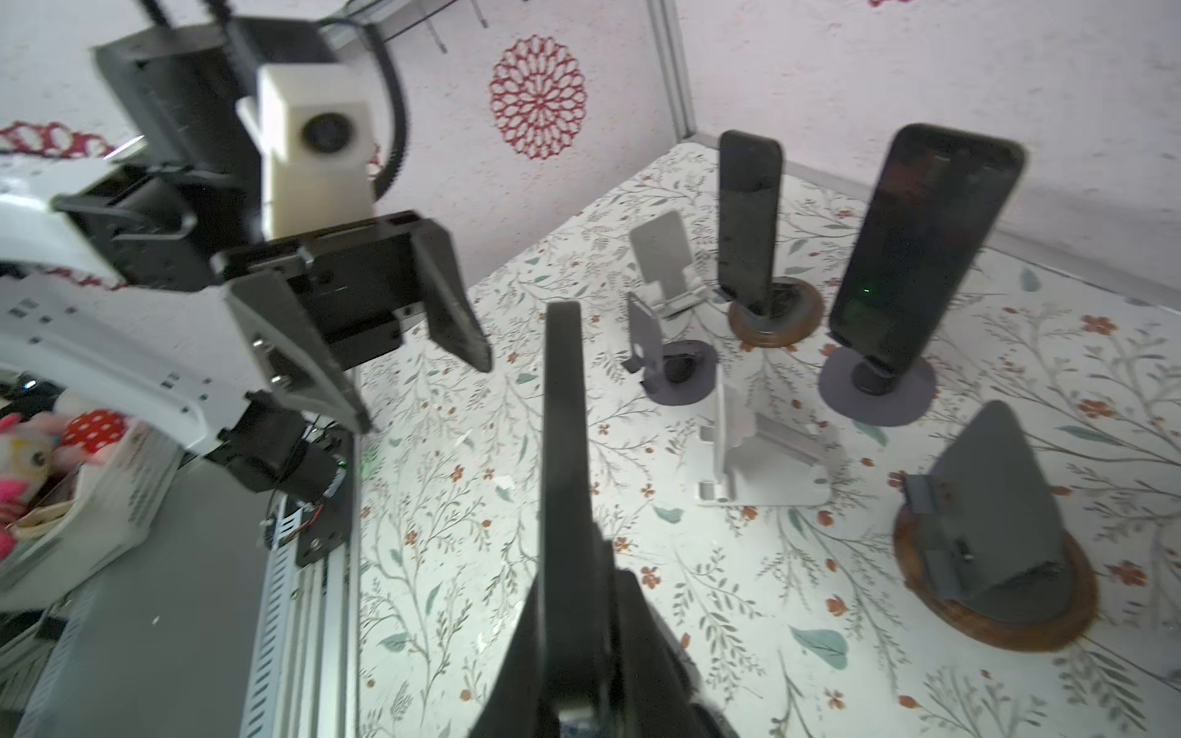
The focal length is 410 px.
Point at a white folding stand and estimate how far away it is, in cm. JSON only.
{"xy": [674, 290], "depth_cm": 49.8}
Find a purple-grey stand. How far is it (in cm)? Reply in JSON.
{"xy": [892, 408], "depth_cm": 33.9}
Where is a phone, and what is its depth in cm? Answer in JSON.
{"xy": [949, 173], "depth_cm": 23.7}
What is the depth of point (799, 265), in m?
0.472
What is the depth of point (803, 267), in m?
0.468
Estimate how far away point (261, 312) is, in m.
0.170
